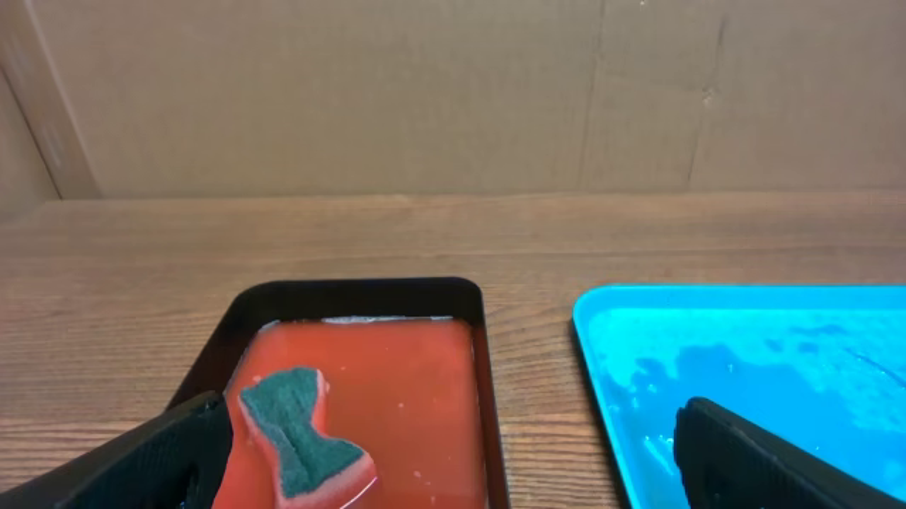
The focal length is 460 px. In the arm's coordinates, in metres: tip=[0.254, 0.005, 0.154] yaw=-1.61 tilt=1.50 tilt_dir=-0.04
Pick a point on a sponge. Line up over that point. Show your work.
Sponge: pixel (322, 467)
Spot straight below the gripper: below the image
Offset right in the image ~ -0.067 m
Offset up in the image ~ 0.081 m
Image right, in the arm's axes = (cos(yaw), sin(yaw)) = (cos(-1.61), sin(-1.61)) = (-0.039, -0.999)
Image up, in the arm's axes = (-sin(yaw), cos(yaw)) = (0.999, -0.039)
Move = offset right * image right + offset up * image up = -0.067 * (-0.039, -0.999) + 0.081 * (0.999, -0.039) = (0.084, 0.064) m
Goal = tip + move = (0.254, 0.005) + (0.084, 0.064) = (0.338, 0.069) m
Distance to move = sqrt(0.084**2 + 0.064**2) = 0.106 m
Lined up already (within 0.02 m)? 0.106 >= 0.02, so no
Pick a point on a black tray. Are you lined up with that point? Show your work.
Black tray: pixel (285, 301)
Spot straight below the gripper: below the image
Offset right in the image ~ -0.135 m
Offset up in the image ~ 0.232 m
Image right, in the arm's axes = (cos(yaw), sin(yaw)) = (cos(-1.61), sin(-1.61)) = (-0.039, -0.999)
Image up, in the arm's axes = (-sin(yaw), cos(yaw)) = (0.999, -0.039)
Move = offset right * image right + offset up * image up = -0.135 * (-0.039, -0.999) + 0.232 * (0.999, -0.039) = (0.237, 0.126) m
Goal = tip + move = (0.254, 0.005) + (0.237, 0.126) = (0.491, 0.131) m
Distance to move = sqrt(0.237**2 + 0.126**2) = 0.268 m
Lined up (within 0.02 m)? 0.268 >= 0.02, so no
